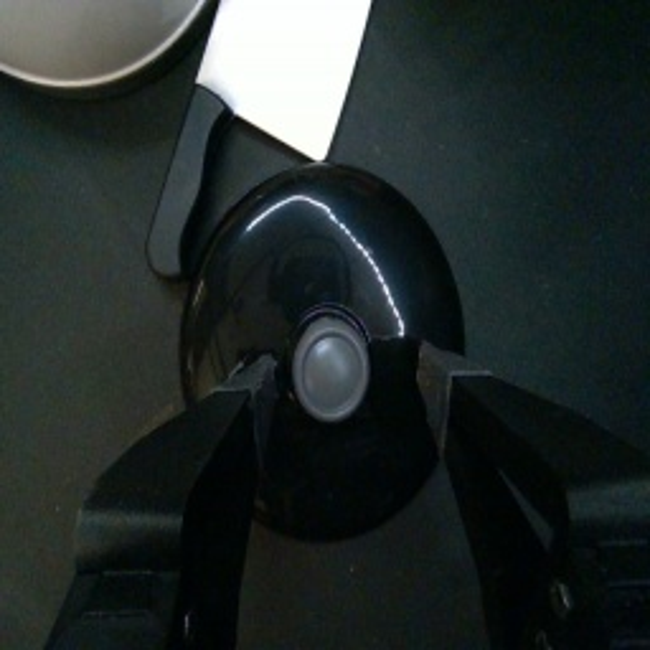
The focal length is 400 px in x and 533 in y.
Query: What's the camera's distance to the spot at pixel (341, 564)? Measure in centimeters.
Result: 15.4 cm
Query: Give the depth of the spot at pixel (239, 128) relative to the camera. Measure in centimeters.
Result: 14.1 cm
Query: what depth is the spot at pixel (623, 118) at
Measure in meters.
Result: 0.153 m
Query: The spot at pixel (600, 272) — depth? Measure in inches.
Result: 6.1 in
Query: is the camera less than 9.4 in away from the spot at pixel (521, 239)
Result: Yes
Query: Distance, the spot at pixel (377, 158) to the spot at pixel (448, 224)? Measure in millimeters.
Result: 32 mm
